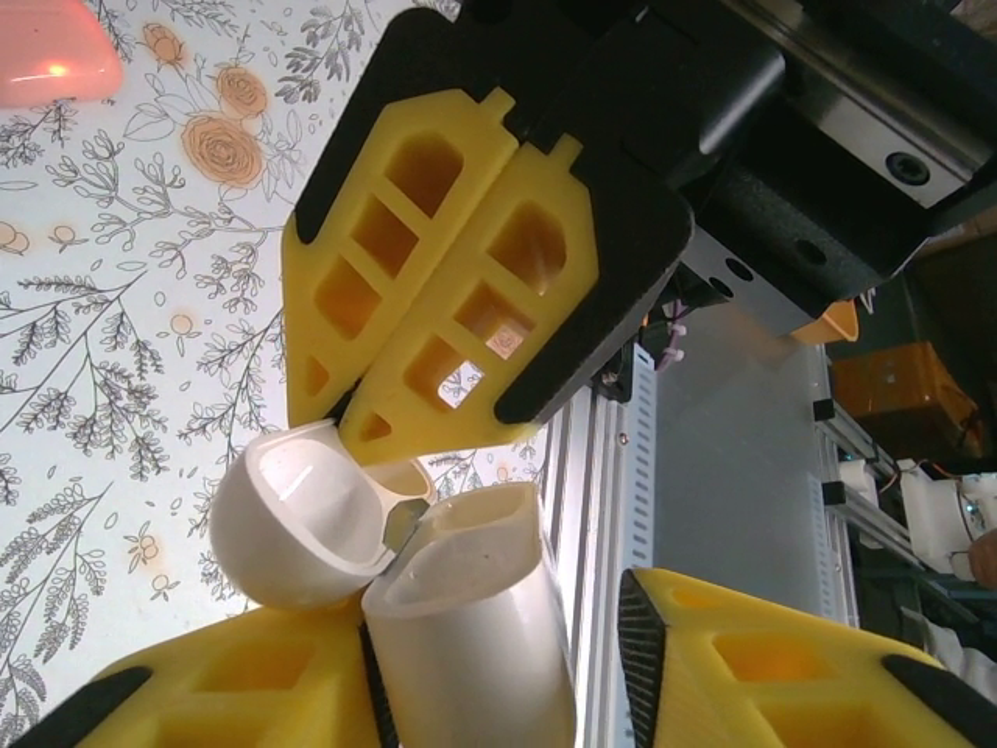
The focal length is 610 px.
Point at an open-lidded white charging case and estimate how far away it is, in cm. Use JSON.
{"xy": [486, 588], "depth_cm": 6.4}
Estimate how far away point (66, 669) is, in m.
0.210
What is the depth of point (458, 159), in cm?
8.6
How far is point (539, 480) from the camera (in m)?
0.405
